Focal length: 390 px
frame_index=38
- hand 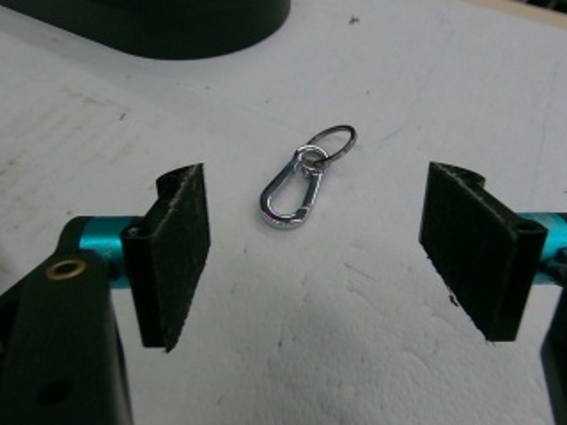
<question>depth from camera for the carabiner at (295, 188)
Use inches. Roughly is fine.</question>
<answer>7</answer>
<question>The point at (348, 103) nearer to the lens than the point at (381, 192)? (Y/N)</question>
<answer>N</answer>
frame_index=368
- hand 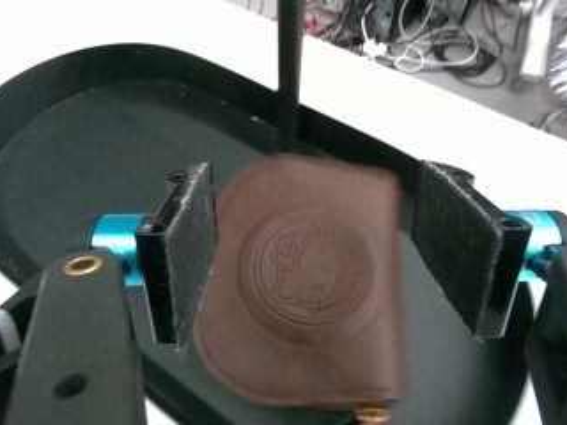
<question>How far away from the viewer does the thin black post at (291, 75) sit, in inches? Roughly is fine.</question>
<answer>7</answer>
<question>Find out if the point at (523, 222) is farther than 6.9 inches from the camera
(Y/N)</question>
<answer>N</answer>
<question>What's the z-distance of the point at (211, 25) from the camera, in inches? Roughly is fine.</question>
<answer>12</answer>
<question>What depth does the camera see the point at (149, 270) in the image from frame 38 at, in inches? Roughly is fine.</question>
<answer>3</answer>
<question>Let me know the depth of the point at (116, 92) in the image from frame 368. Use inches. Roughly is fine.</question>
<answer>10</answer>
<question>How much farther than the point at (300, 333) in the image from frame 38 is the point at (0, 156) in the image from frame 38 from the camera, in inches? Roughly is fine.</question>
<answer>2</answer>
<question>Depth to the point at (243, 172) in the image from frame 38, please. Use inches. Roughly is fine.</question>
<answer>7</answer>
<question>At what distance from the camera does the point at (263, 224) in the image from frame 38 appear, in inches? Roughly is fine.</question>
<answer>7</answer>
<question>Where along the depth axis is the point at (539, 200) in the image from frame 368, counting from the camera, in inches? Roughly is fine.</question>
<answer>8</answer>
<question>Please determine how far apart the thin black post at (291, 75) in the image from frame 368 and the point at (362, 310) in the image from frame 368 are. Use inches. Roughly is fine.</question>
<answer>4</answer>
